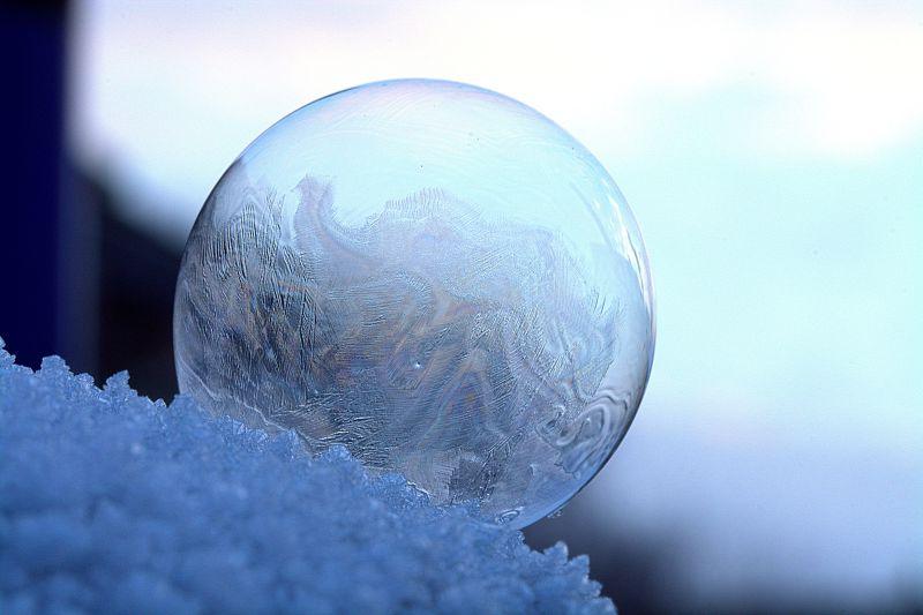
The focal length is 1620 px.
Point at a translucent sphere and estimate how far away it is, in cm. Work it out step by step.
Pixel: (422, 294)
Endpoints: (201, 215), (647, 374)
Apparent size = √((647 - 201)² + (374 - 215)²) = 473 px
Physical size ≈ 4.4 cm
Distance = focal length × physical size / apparent size = 1620 × 4.4 / 473 = 15.1 cm
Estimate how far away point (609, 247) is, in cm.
15.2
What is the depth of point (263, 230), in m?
0.151
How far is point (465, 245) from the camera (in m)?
0.149
